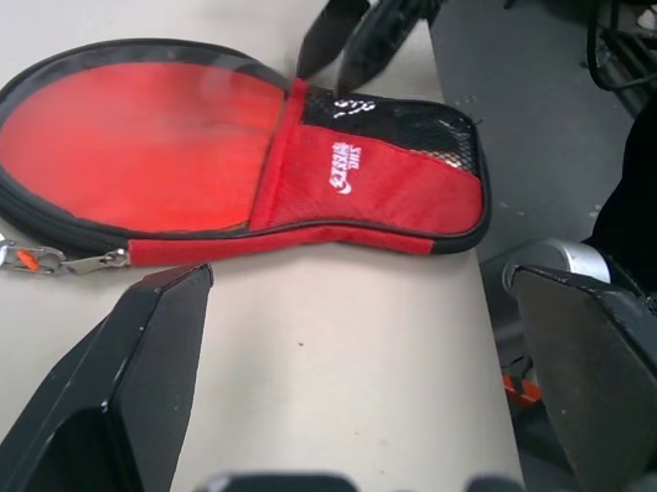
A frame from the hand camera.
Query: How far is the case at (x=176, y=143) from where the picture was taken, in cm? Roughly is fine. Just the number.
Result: 26
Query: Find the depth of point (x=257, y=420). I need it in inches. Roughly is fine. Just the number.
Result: 8
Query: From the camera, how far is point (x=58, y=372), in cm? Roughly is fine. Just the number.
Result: 6
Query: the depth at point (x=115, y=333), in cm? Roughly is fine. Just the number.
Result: 7
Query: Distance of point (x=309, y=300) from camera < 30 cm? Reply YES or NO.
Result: YES
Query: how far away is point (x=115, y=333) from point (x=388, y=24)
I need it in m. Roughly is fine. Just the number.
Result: 0.26
